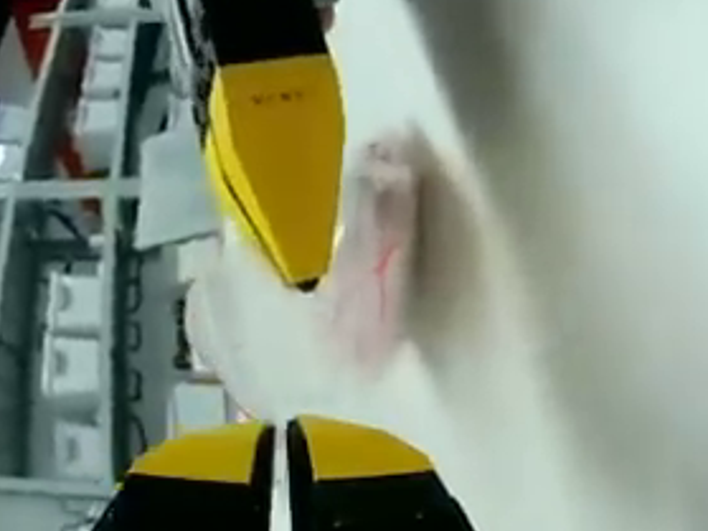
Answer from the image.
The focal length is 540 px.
- At what distance from the camera does the spot at column 508, row 196 appear in inches? Reply in plain English.
- The z-distance from the camera to the spot at column 508, row 196 is 6.3 inches.
- At what distance from the camera does the spot at column 394, row 138 appear in inches? Reply in plain English.
- The z-distance from the camera to the spot at column 394, row 138 is 9.7 inches.
- At what distance from the camera does the spot at column 62, row 16 appear in inches? Reply in plain English.
- The z-distance from the camera to the spot at column 62, row 16 is 123.4 inches.
